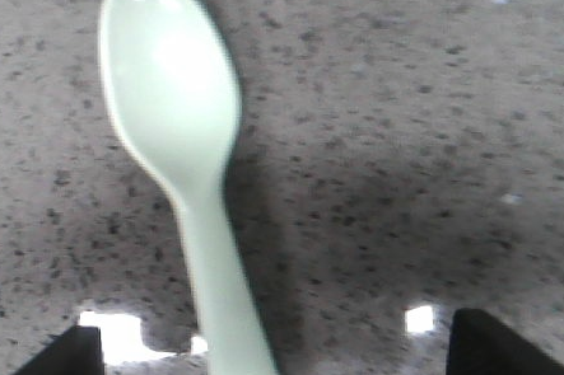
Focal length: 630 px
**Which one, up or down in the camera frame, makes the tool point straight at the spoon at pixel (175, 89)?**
up

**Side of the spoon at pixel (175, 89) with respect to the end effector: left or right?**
left

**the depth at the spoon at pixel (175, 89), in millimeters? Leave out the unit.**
165

